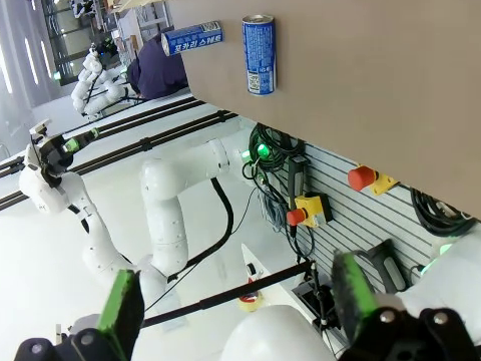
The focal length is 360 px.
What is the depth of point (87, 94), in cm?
293.3
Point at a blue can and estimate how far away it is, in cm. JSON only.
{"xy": [258, 25], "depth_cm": 54.7}
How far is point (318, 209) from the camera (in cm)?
87.9
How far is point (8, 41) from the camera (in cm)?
454.1
